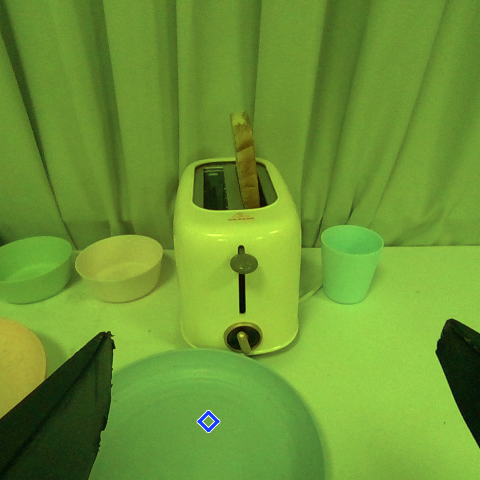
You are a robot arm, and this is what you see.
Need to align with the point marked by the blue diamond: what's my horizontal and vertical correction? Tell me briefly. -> Shift it 26 mm left and 254 mm down.
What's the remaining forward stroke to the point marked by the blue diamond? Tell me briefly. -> The point marked by the blue diamond: 159 mm.
